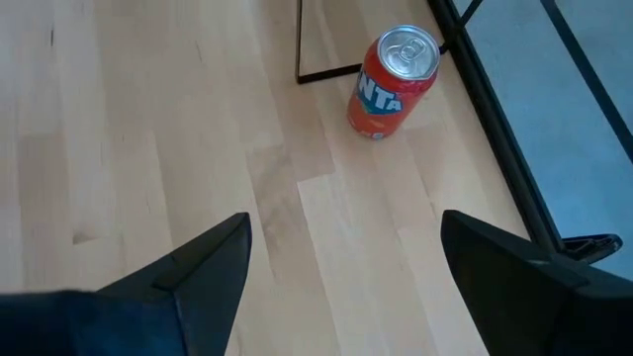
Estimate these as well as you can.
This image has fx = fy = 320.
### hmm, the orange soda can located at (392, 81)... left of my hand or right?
right

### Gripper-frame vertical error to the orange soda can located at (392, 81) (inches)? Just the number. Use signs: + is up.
1.4

